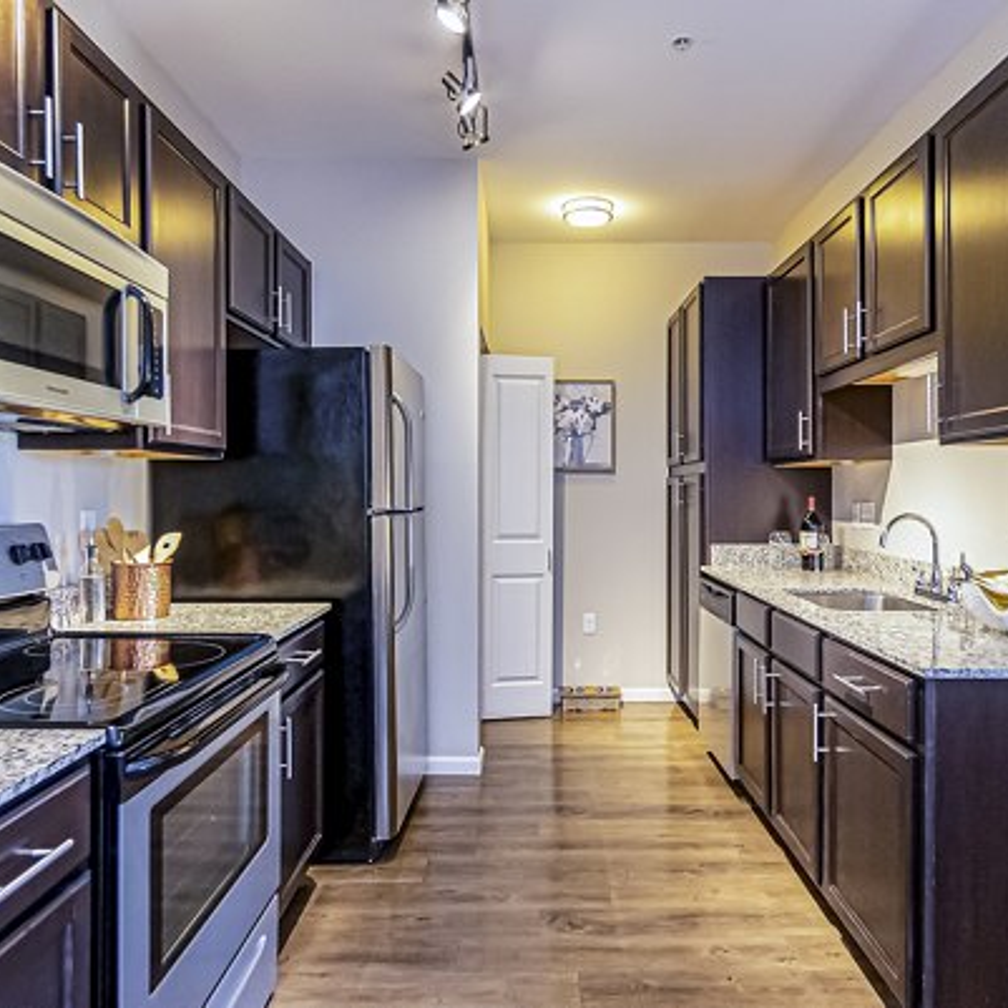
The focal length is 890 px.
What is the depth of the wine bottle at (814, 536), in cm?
407.4
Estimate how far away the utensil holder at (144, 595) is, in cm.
255.3
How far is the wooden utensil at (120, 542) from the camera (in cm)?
259.6
